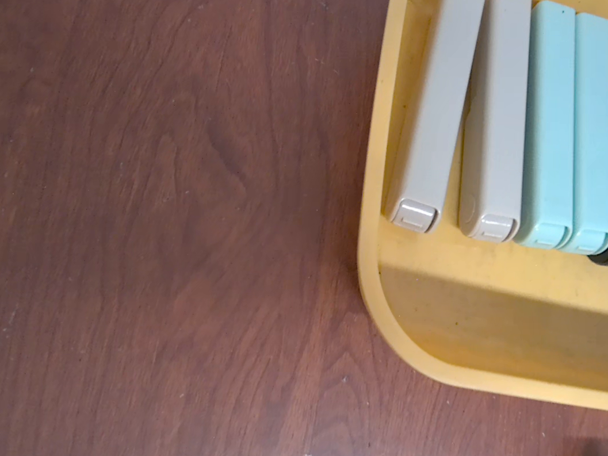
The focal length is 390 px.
Straight-line distance, pixel (35, 187) to pixel (475, 46)? Give it in cm. 25.1 centimeters.
Which one is closer up, pixel (385, 42) or pixel (35, 187)? Pixel (385, 42).
What's the depth of pixel (168, 441) in this frame? Give it in cm. 20.4 centimeters.
how far away is pixel (557, 398) from the camera in this shot
Give it in cm. 14.7 centimeters.
